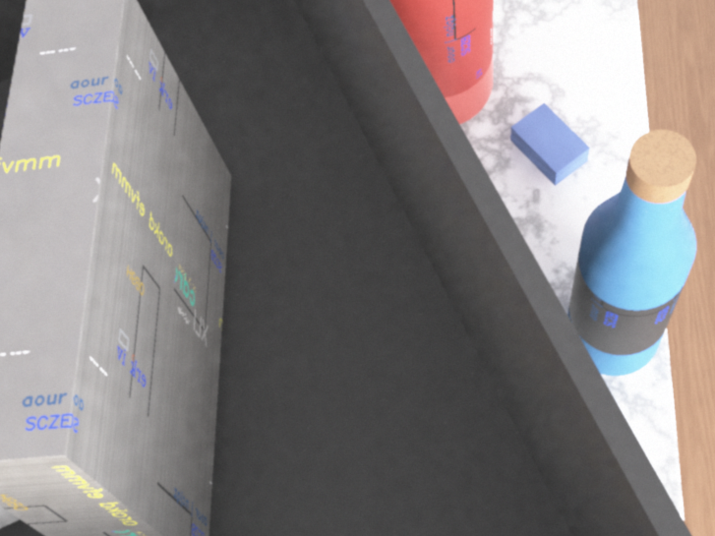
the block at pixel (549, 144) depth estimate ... 78.1cm
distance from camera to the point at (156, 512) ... 60.2cm
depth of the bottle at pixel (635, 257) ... 58.8cm
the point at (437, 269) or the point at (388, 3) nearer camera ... the point at (388, 3)
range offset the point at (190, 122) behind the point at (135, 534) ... 12.0cm
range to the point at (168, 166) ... 67.5cm
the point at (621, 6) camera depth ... 84.1cm
